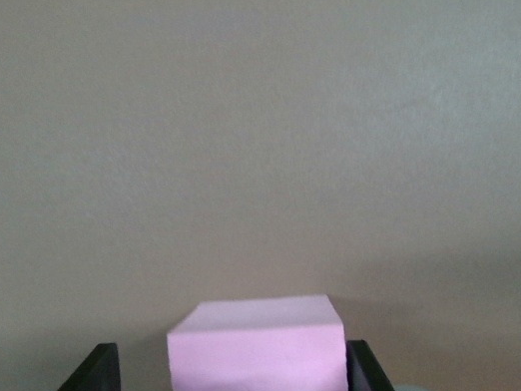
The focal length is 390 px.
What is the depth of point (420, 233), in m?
0.192
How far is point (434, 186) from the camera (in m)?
0.192
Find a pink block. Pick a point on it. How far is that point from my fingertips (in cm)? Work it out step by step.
Where the fingertips would meet: pixel (234, 347), depth ~ 16.4 cm
Pink block: pixel (259, 365), depth ~ 13.3 cm
Forward = object depth - fingertip depth = 13.3 - 16.4 = -3.1 cm
Right of the fingertips ~ 1.0 cm
Down from the fingertips ~ -0.5 cm
Distance = sqrt(forward**2 + right**2 + down**2) = sqrt((-3.1)**2 + 1.0**2 + (-0.5)**2) = 3.3 cm
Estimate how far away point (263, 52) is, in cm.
20.1
